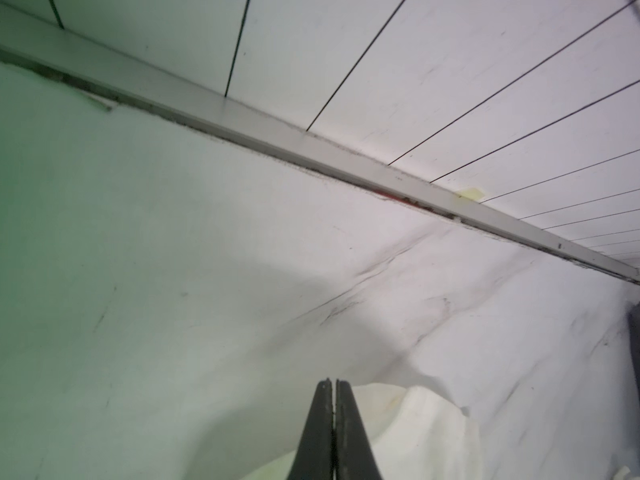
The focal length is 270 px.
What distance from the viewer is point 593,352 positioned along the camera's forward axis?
1.007 feet

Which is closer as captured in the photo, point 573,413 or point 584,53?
point 584,53

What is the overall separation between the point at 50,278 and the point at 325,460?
0.119 meters

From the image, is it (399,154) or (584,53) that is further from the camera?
(399,154)

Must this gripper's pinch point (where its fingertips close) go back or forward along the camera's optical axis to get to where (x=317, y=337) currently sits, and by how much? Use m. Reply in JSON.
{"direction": "forward", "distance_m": 0.060}

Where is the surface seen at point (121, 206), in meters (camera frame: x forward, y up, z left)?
(0.122, 0.014, 0.088)

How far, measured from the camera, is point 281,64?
0.497 feet

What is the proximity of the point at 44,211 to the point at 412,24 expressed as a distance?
17.6cm

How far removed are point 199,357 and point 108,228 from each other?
6.6cm

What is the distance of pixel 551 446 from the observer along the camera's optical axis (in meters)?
0.241

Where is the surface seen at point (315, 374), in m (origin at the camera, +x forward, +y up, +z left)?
(0.150, -0.070, 0.002)

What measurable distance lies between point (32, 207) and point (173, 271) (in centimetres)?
5.4

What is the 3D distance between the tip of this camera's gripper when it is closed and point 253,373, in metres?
0.056

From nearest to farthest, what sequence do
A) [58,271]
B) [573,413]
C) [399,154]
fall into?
[58,271], [399,154], [573,413]

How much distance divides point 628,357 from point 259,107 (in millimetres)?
545

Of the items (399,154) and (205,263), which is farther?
(399,154)

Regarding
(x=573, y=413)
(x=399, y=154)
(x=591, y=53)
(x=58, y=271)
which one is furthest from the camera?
(x=573, y=413)

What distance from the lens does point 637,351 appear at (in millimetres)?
354

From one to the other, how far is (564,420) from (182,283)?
36.3 cm

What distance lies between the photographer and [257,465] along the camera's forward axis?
0.131 m

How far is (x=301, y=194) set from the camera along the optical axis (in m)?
0.164

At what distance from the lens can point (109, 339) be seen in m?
0.112

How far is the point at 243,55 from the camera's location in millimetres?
147

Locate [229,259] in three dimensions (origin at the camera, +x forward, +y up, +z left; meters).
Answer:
(0.139, -0.009, 0.046)

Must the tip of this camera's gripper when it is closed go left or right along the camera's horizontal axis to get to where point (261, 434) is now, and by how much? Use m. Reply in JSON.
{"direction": "left", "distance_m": 0.031}

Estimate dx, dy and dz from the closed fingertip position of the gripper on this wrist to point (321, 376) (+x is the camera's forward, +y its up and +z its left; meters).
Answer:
(0.058, -0.020, 0.001)

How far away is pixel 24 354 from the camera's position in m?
0.101
